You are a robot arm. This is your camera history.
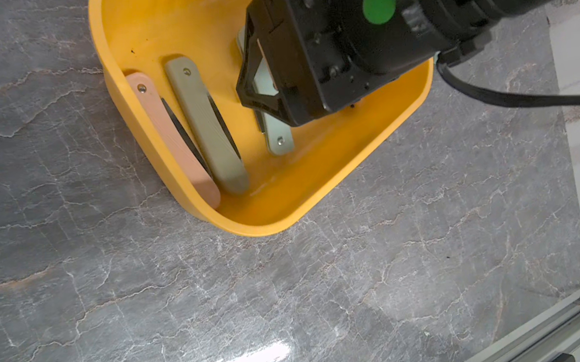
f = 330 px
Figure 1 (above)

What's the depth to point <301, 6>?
In camera coordinates, point <301, 6> has a depth of 0.162 meters.
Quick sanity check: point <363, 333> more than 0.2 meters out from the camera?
yes
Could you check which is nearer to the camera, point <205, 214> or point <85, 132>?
Of point <205, 214> and point <85, 132>, nearest the camera position is point <205, 214>.
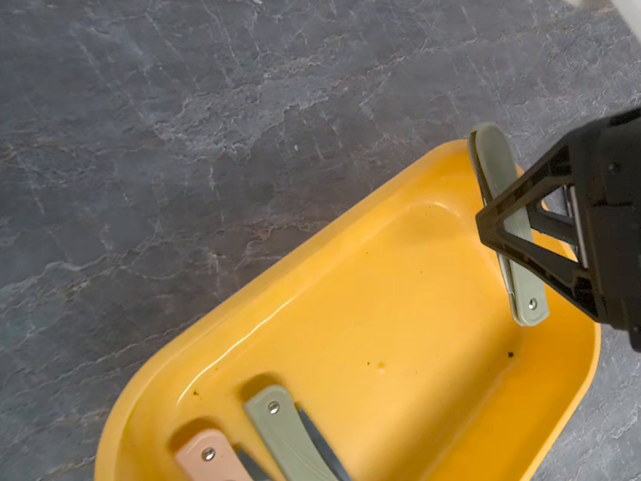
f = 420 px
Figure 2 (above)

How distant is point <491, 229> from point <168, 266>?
Measured point to point, point <168, 266> and point <491, 229> are 0.166 meters apart.
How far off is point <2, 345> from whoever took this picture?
Point <2, 345> has a depth from the camera of 0.228 meters.
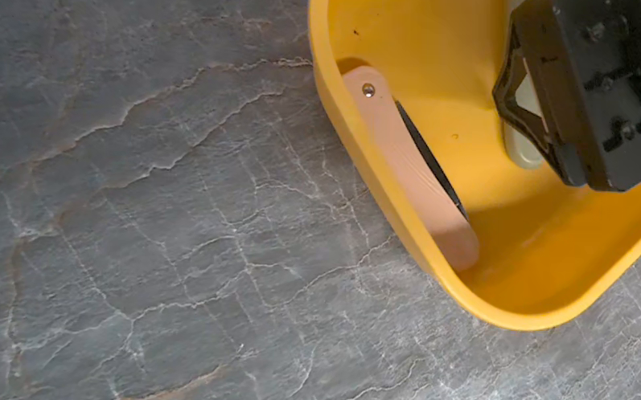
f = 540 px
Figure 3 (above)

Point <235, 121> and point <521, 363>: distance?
The actual distance between point <235, 121> and point <521, 363> is close to 0.172 meters.
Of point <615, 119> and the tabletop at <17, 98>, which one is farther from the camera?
Of the tabletop at <17, 98> and point <615, 119>, the one with the larger depth is the tabletop at <17, 98>.
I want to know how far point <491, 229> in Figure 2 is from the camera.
Point <491, 229> in Figure 2 lies at roughly 0.196 meters from the camera.
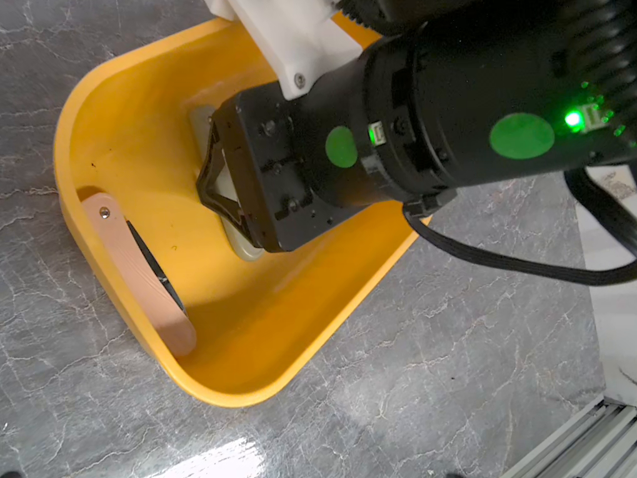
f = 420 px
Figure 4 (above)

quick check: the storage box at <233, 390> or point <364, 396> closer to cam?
Weighing the storage box at <233, 390> against point <364, 396> for camera distance, the nearer is the storage box at <233, 390>.
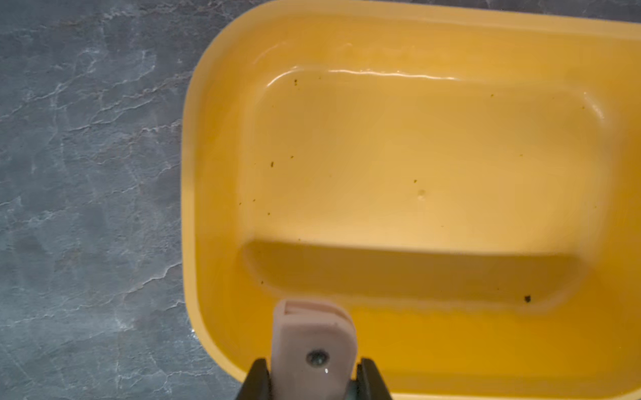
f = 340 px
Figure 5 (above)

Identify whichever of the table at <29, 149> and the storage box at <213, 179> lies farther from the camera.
In this photo, of the table at <29, 149> and the storage box at <213, 179>, the more distant one is the table.
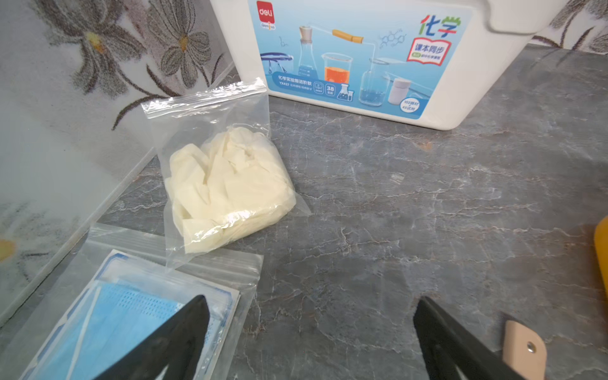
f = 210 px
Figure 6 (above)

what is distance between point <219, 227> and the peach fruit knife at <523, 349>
Point <219, 227> and the peach fruit knife at <523, 349> are 0.229 meters apart.
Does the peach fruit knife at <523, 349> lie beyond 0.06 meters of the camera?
yes
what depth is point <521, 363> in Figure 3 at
In camera coordinates, point <521, 363> in Figure 3 has a depth of 0.263 meters.
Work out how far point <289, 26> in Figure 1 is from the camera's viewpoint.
Measured from the camera, point <289, 26> in Figure 1 is 0.161 meters away.
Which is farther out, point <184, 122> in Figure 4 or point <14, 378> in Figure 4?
Between point <184, 122> in Figure 4 and point <14, 378> in Figure 4, the object deeper in the scene is point <184, 122> in Figure 4.
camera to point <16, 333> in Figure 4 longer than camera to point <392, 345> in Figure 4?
no
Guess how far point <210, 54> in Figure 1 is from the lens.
Measured from the camera, point <210, 54> in Figure 1 is 0.250 meters away.
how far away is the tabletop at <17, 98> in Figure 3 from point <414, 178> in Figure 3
The distance from point <414, 178> in Figure 3 to the tabletop at <17, 98> in Figure 3 is 0.144 meters.
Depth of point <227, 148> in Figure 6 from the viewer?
The camera sees point <227, 148> in Figure 6 at a depth of 0.196 meters.
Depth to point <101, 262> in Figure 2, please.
Relative to the camera, point <101, 262> in Figure 2 sits at a depth of 0.241 meters.
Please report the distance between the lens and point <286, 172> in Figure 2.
As far as I can tell, point <286, 172> in Figure 2 is 0.270 meters from the camera.
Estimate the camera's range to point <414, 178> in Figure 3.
Point <414, 178> in Figure 3 has a depth from the camera of 0.244 meters.
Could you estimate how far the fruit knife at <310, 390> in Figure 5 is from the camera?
The z-distance from the camera to the fruit knife at <310, 390> in Figure 5 is 0.082 meters.
